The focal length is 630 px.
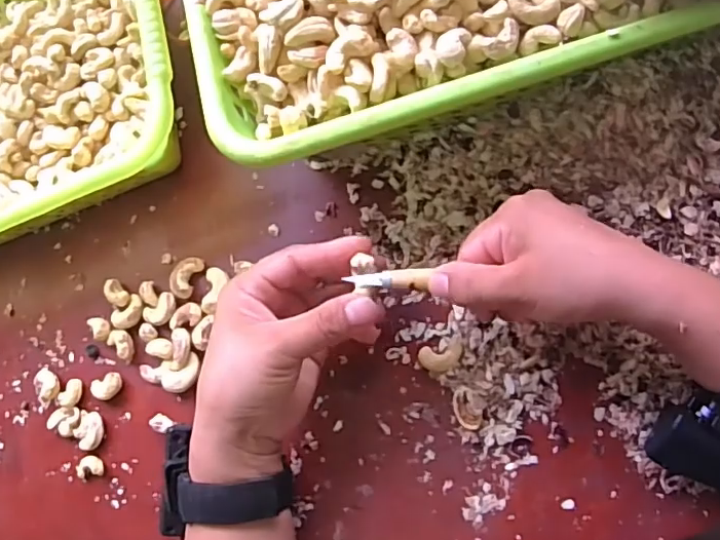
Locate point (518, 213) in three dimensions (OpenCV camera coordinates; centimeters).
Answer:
(7.7, -2.6, 29.5)

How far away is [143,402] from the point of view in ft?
1.323

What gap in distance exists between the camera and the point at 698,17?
0.274m

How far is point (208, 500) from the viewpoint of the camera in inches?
11.96

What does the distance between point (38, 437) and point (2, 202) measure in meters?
0.180

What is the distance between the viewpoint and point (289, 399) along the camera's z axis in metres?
0.318

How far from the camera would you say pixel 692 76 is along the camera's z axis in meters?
0.328

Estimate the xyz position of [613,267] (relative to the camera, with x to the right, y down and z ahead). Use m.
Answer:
(0.118, 0.000, 0.274)

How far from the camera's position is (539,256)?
283 mm

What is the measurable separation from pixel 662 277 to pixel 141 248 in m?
0.341

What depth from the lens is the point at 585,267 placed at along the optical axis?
276mm

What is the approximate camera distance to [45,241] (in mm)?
457

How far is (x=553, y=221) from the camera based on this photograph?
0.945 ft

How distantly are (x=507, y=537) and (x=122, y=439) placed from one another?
261 millimetres

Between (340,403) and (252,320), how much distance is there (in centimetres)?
9.6

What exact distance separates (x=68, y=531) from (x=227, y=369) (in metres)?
0.221

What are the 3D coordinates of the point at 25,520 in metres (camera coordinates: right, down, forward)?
(-0.246, 0.198, 0.408)
